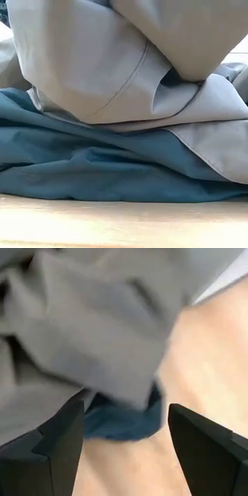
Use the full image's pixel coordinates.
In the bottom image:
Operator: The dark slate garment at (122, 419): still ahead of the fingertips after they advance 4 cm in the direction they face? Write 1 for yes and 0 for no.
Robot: 1
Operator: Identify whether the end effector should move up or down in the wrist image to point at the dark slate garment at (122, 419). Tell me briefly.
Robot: Down, in its own frame.
